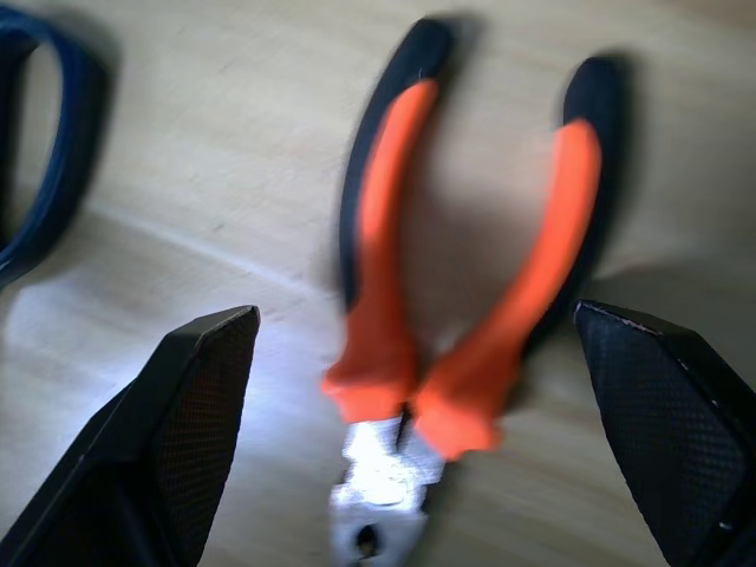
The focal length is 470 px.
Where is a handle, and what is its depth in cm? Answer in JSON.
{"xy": [371, 383], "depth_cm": 10.5}
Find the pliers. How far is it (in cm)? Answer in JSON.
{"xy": [414, 425], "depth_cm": 10.8}
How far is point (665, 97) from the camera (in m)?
0.101
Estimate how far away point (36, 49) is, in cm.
13.2
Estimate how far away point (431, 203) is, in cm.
11.3
